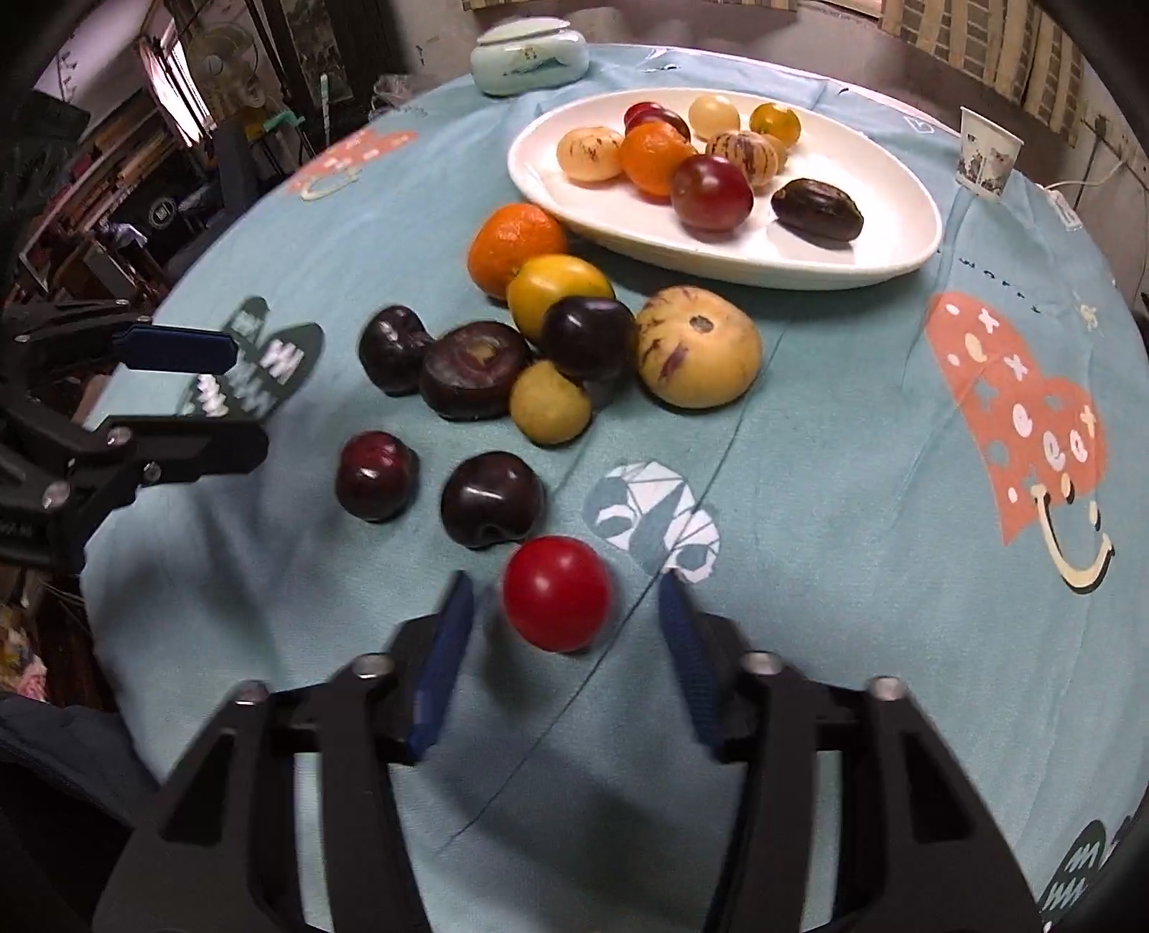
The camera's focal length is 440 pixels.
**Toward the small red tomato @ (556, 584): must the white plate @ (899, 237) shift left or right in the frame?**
left

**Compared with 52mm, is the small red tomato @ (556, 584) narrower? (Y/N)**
Y

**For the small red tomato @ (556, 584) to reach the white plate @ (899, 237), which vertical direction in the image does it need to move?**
up

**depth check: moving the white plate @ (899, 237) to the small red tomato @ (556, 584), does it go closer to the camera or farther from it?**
closer

